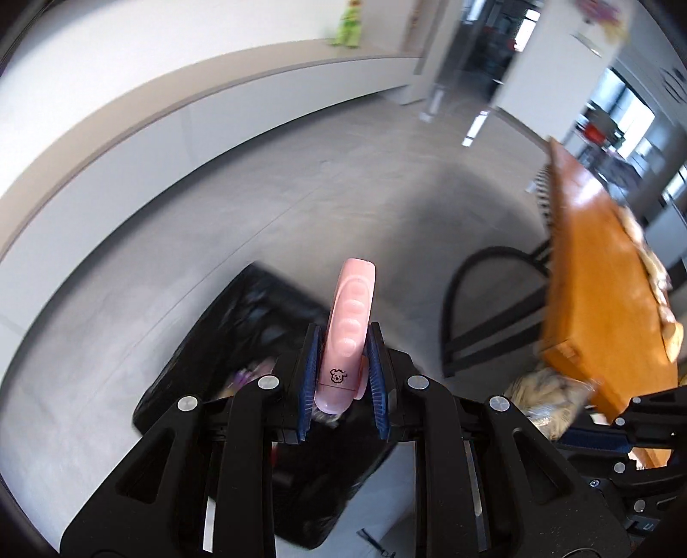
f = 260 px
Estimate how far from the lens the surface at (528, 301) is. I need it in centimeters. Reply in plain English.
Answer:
36.3 cm, roughly.
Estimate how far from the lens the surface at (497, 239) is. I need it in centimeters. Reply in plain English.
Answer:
79.4 cm, roughly.
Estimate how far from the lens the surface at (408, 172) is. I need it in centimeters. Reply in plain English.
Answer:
85.4 cm, roughly.
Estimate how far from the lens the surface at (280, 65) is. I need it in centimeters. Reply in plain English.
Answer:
47.5 cm, roughly.
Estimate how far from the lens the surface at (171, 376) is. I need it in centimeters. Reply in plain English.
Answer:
29.0 cm, roughly.
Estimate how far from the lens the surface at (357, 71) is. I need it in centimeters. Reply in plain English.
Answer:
68.7 cm, roughly.
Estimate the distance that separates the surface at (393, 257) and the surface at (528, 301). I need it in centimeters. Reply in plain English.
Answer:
That's roughly 36.1 cm.
